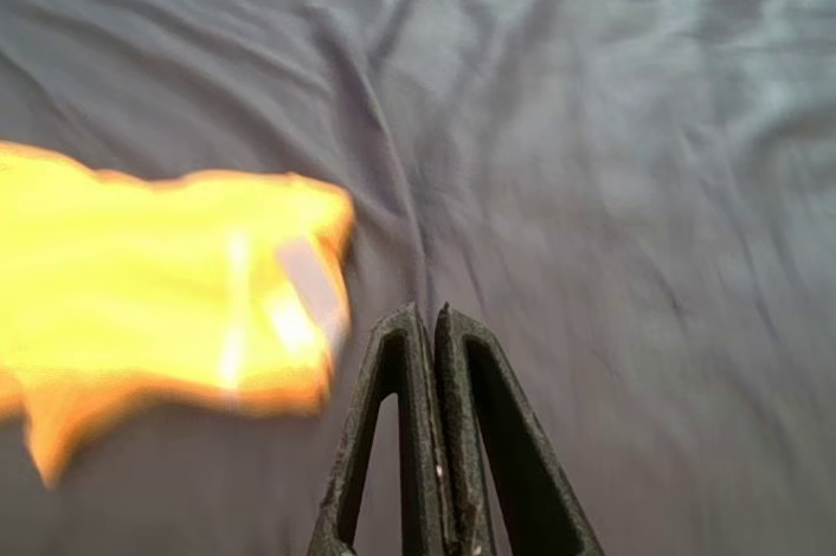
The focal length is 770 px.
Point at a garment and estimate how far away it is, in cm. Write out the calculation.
Position in the image: (74, 285)
Edge pixels: (61, 475), (96, 170)
Span in pixels = √((96 − 61)² + (475 − 170)²) = 307 px
Physical span ≈ 19.9 cm
Depth = focal length × physical span / span in pixels = 770 × 19.9 / 307 = 49.9 cm
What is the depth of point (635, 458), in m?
0.414
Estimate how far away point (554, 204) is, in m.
0.534
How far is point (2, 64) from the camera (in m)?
0.654
